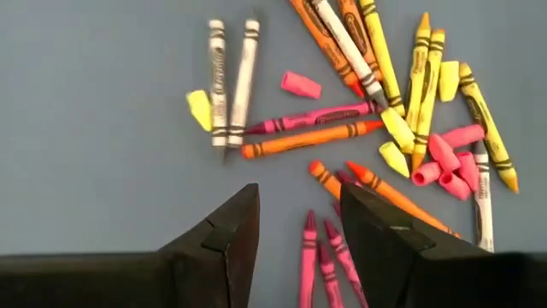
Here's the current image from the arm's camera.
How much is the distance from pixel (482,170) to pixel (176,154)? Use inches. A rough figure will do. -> The distance is about 8 in.
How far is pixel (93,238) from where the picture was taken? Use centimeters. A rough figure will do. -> About 18 cm.
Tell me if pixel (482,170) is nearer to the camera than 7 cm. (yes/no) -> no
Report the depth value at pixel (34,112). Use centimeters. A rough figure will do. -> It's about 17 cm away.
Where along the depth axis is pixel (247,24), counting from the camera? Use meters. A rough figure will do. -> About 0.17 m from the camera.
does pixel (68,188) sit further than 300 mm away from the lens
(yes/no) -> no
